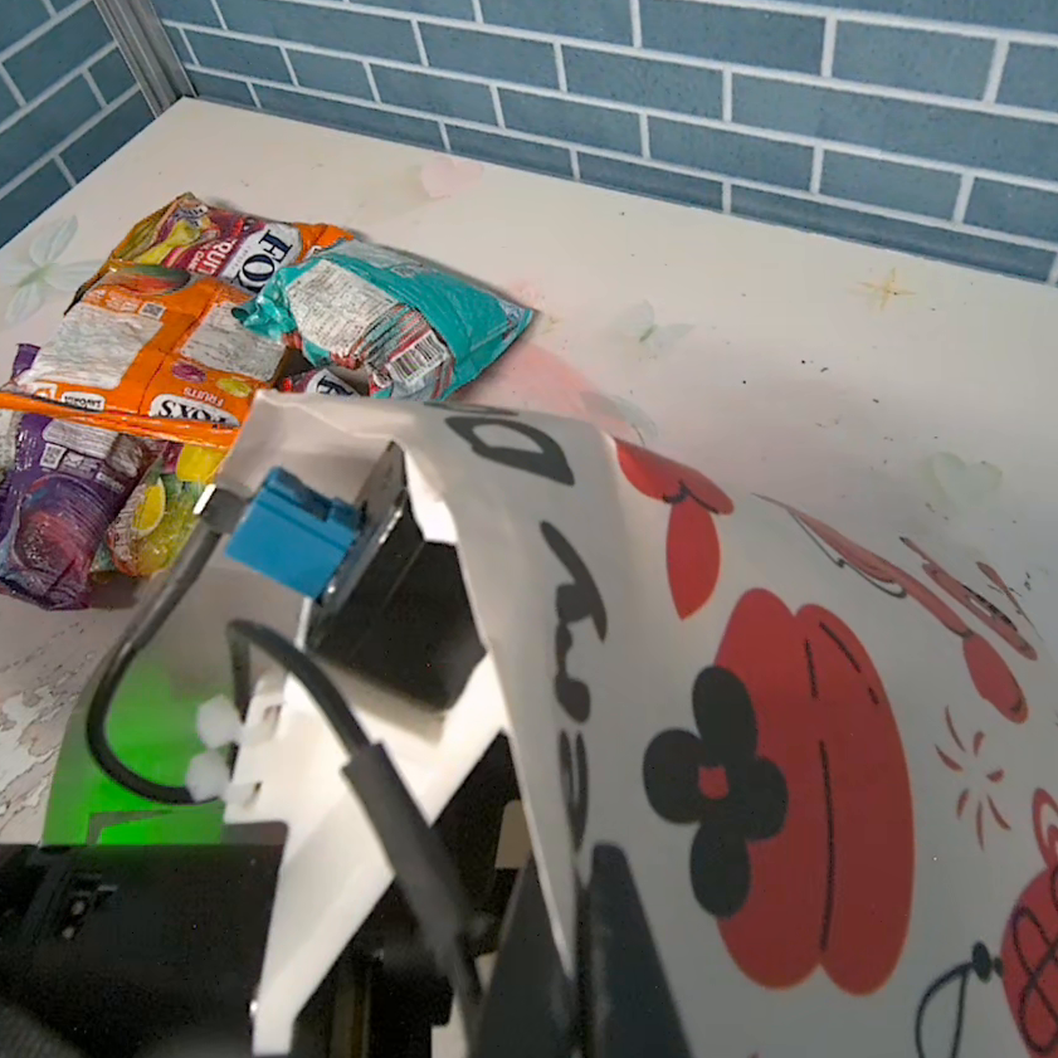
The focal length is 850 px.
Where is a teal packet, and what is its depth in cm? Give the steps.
Location: (398, 321)
Opposite edges: (280, 269), (484, 369)
Apparent size = √((484 − 280)² + (369 − 269)²) = 227 px
True size ≈ 12.8 cm
Distance from the camera = focal length × true size ÷ apparent size = 850 × 12.8 ÷ 227 = 47.9 cm
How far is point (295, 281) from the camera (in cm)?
48.1
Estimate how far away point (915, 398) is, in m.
0.480
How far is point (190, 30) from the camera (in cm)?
75.5
